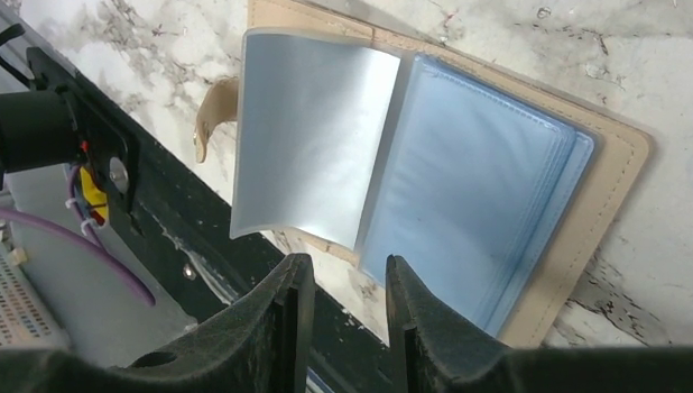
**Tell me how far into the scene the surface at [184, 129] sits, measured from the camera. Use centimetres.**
Around 31.3 cm.

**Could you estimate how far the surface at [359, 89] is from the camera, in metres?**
Roughly 0.184 m from the viewpoint.

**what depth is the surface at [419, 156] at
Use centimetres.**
Its depth is about 17.6 cm.

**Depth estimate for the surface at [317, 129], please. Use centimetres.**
19.0 cm from the camera.

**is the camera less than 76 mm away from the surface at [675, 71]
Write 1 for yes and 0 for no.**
0

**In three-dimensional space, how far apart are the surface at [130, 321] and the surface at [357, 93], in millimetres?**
~400 mm

